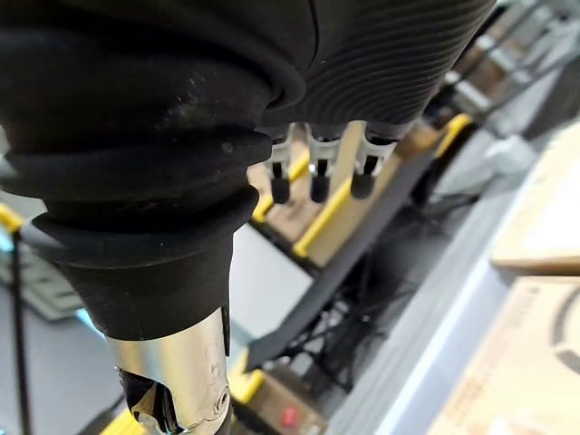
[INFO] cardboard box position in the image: (545, 363)
